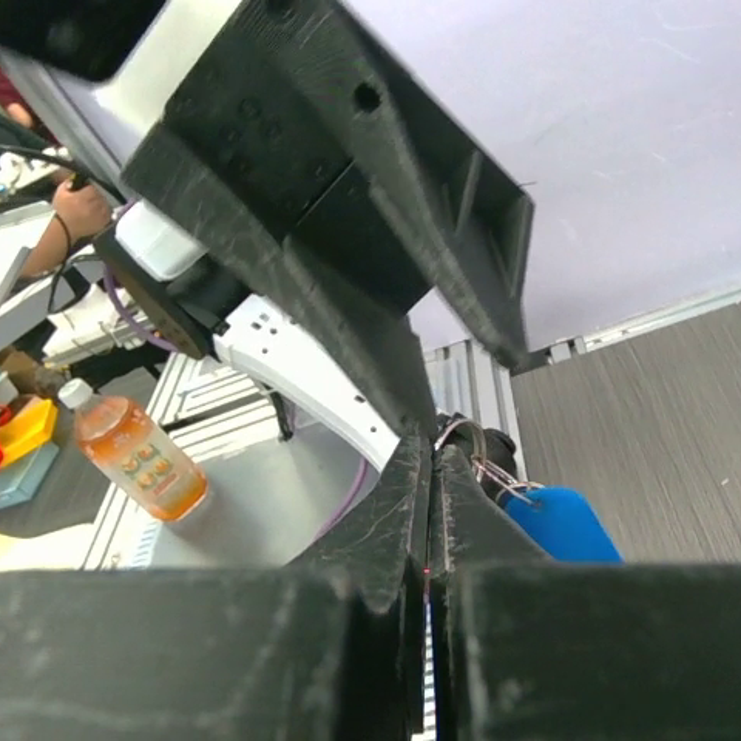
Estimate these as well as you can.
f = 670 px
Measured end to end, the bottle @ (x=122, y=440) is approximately twenty centimetres.
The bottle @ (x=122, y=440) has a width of eight centimetres.
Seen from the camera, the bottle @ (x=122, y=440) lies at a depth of seventy-four centimetres.
